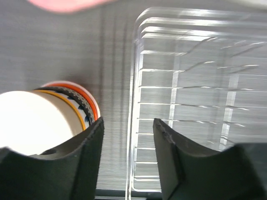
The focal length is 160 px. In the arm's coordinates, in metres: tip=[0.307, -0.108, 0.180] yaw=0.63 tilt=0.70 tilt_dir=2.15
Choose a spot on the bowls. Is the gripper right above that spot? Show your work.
Bowls: at (38, 120)
Going straight down, the gripper lands at: (127, 94)
Offset right in the picture ~ -0.092 m
Offset up in the picture ~ -0.004 m
Picture right, in the arm's axes = (cos(yaw), sin(yaw)) = (cos(0.63), sin(0.63)) = (0.808, 0.589)
Picture up, in the arm's axes = (-sin(yaw), cos(yaw)) = (-0.589, 0.808)
Move = offset right * picture right + offset up * picture up = -0.092 * (0.808, 0.589) + (-0.004) * (-0.589, 0.808) = (-0.072, -0.057) m
Goal = tip + move = (0.307, -0.108) + (-0.072, -0.057) = (0.235, -0.165) m
Distance to move = sqrt((-0.072)**2 + (-0.057)**2) = 0.092 m
Lined up (within 0.02 m)? 0.092 >= 0.02, so no
